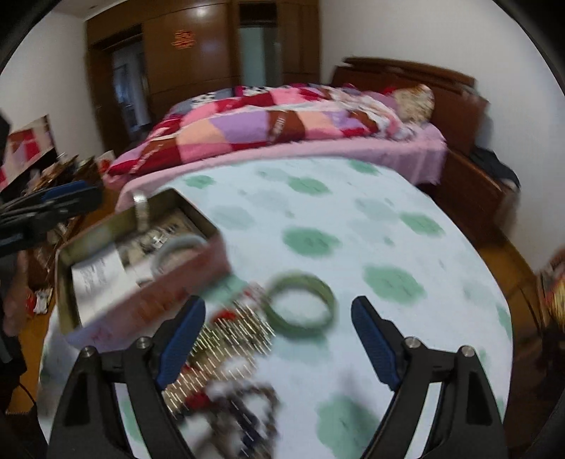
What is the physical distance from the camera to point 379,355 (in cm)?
7.2

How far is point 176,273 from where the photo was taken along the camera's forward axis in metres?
0.178

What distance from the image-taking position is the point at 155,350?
0.216 ft

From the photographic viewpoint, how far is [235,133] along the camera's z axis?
819mm

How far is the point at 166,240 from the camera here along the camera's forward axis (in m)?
0.260

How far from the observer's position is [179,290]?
0.623ft

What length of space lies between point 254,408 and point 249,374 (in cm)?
3.0

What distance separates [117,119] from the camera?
2534 millimetres

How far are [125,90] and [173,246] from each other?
15.538 ft

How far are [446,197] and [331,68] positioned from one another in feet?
8.808

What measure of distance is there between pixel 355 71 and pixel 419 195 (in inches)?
96.74

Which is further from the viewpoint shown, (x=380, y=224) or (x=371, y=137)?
(x=371, y=137)

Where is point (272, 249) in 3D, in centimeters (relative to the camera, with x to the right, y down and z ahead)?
(-0.4, 0.9, 24.9)

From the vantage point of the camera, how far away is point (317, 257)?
235 millimetres

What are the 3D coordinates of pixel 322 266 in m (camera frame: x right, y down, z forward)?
(0.050, 0.027, 0.226)

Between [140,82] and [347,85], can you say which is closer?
[347,85]

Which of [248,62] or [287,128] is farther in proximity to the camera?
[248,62]
